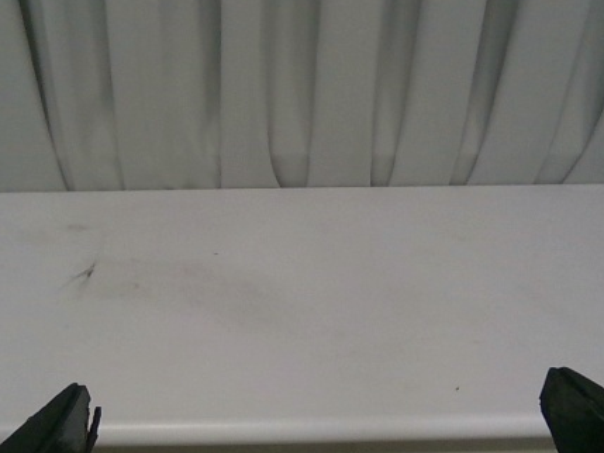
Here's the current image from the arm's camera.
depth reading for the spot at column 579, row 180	810 millimeters.
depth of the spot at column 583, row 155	778 millimeters.
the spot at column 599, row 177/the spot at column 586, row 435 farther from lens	The spot at column 599, row 177.
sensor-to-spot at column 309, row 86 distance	702 millimeters.
